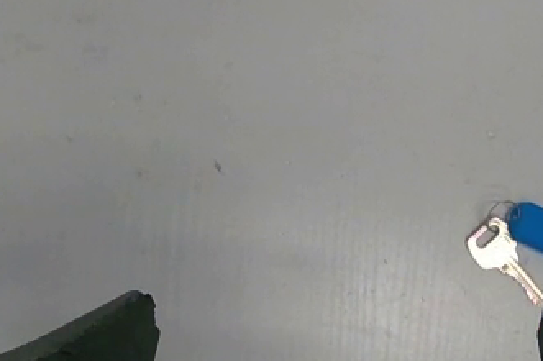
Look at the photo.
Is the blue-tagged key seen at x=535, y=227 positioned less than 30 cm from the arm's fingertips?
Yes
